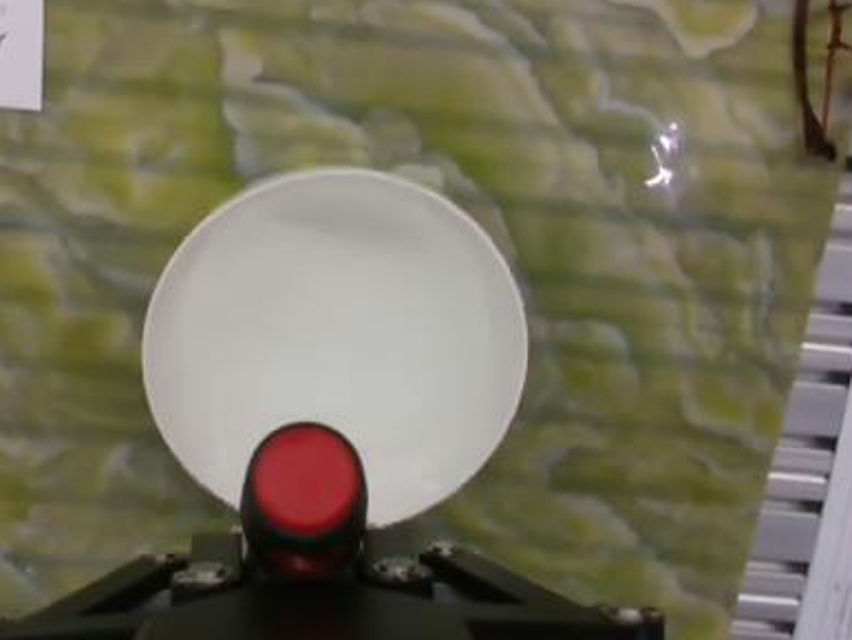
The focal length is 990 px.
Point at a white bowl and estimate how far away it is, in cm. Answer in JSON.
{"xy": [338, 321], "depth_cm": 53.2}
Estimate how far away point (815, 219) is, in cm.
54.3
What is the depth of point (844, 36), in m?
0.52
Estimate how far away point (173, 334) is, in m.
0.49
